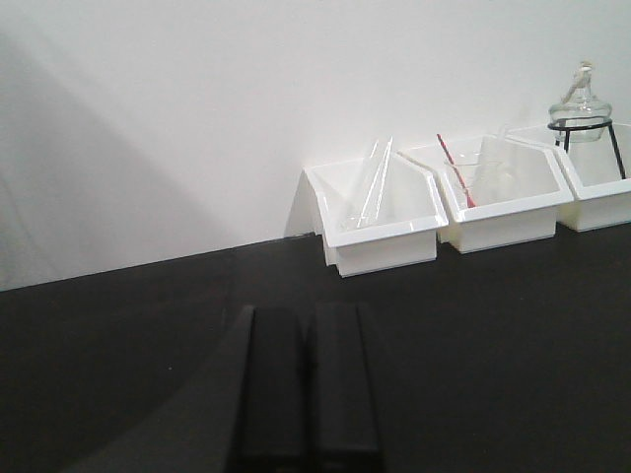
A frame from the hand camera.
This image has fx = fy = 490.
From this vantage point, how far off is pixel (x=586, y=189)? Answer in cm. 62.7 centimeters
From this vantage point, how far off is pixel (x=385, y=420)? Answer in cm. 7.6 centimeters
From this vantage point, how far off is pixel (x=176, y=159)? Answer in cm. 79.0 centimeters
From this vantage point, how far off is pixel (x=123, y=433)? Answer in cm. 41.7 centimeters
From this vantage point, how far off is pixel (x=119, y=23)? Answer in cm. 72.9 centimeters
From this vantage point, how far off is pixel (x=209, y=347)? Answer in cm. 52.9 centimeters
